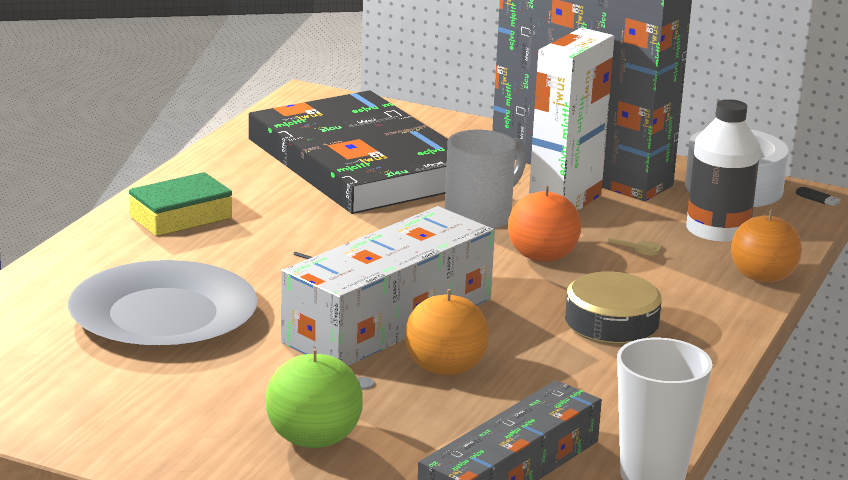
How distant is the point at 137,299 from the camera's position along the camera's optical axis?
69.47 inches

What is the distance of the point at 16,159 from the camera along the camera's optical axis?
3710mm

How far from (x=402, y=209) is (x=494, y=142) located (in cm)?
11.6

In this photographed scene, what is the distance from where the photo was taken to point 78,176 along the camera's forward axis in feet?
11.97

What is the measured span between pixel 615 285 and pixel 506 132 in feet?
1.27

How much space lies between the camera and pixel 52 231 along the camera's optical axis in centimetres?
342.4

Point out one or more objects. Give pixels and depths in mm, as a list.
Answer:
- sponge (180, 203): 1897 mm
- can (613, 307): 1717 mm

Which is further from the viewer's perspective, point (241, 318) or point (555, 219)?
point (555, 219)

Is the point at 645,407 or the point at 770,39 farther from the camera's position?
the point at 770,39

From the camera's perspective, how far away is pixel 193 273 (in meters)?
1.80

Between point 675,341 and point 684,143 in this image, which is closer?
point 675,341

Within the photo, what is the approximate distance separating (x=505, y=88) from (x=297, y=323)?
1.655ft

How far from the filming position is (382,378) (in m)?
1.66

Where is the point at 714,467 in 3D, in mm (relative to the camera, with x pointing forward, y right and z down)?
(2522, 377, 295)

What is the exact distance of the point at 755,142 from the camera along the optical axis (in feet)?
6.28

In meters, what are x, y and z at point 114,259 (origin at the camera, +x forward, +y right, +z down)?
(1.847, -0.294, 0.019)

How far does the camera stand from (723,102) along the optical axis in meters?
1.91

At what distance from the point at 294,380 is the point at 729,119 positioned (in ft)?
1.96
